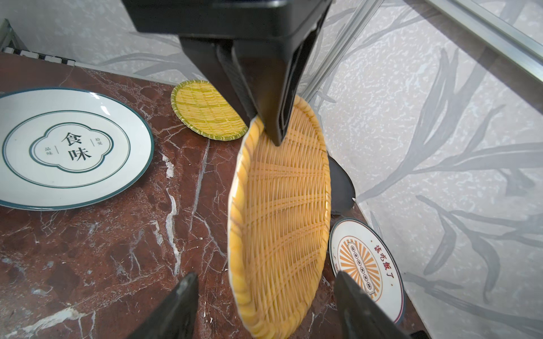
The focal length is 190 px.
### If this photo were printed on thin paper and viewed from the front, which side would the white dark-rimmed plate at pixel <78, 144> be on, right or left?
left

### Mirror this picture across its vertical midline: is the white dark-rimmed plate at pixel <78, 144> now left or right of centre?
right

